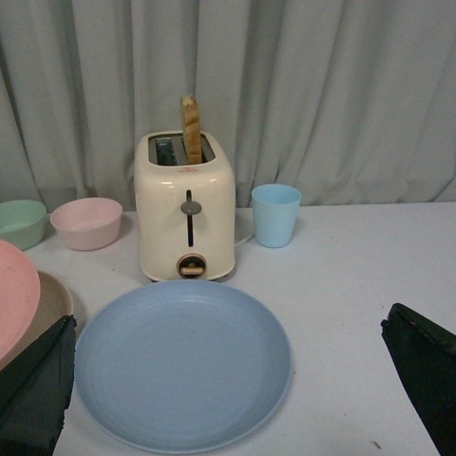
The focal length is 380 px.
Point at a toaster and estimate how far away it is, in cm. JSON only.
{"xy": [186, 201], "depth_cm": 44.8}
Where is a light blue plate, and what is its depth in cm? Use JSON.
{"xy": [184, 360], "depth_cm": 41.4}
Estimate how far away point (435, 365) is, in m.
0.08
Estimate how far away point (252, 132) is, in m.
0.65
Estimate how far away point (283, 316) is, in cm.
48.0
